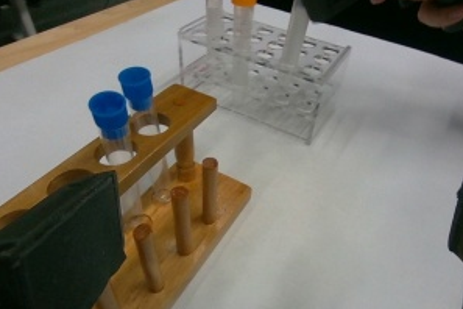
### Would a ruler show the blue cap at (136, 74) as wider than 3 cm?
No

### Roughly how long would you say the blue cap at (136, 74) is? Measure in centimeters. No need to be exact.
Around 2 cm

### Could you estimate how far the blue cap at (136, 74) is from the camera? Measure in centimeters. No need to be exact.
Around 17 cm

